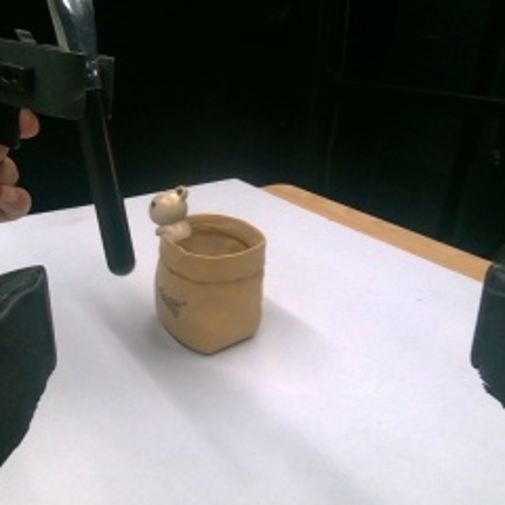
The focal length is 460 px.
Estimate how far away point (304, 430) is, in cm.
26.2
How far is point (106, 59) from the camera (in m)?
0.176
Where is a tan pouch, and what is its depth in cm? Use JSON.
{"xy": [209, 283], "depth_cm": 29.6}
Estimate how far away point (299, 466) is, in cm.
23.9
